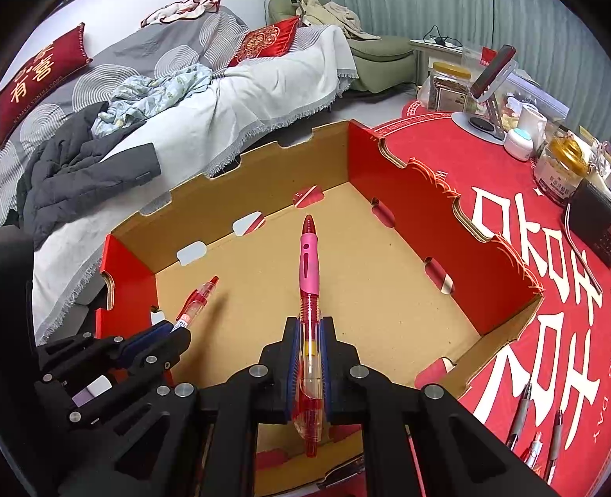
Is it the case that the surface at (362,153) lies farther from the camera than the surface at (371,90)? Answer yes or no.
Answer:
no
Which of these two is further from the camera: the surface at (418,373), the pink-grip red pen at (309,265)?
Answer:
the surface at (418,373)
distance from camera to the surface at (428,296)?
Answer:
0.196 m
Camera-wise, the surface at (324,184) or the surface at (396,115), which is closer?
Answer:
the surface at (324,184)
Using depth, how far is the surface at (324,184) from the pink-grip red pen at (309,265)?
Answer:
0.177 m
